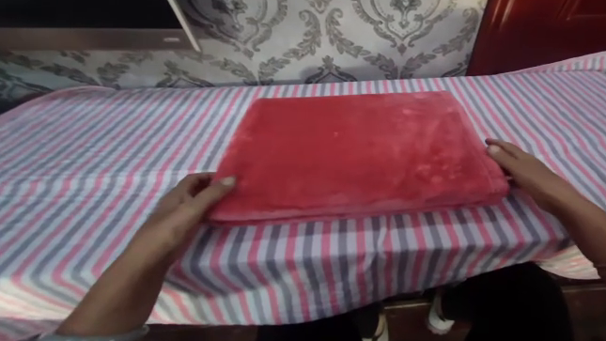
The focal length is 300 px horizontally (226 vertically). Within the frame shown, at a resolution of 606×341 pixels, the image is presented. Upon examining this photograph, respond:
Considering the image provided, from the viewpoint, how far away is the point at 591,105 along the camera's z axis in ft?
1.631

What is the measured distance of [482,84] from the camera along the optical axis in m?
0.612

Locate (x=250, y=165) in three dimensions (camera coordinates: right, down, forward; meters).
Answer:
(-0.062, -0.009, 0.416)

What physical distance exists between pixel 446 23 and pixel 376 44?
0.167 meters

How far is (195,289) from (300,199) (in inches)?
8.94

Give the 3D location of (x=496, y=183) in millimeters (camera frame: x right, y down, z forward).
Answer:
(225, 23, 315)

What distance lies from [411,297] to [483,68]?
2.996 feet

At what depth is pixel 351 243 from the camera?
0.379 metres

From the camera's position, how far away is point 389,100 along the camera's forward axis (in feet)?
1.604

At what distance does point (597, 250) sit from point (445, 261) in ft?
0.575

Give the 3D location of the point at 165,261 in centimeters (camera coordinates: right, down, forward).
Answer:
(-12.2, 11.0, 34.2)

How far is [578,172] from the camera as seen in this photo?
0.390 metres

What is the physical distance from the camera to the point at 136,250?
336 millimetres

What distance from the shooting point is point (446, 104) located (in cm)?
44.6

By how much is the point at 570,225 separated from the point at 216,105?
0.669 meters

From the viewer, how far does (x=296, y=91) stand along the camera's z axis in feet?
6.996

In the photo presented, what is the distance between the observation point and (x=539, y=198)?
0.290m

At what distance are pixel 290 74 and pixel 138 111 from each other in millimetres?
329
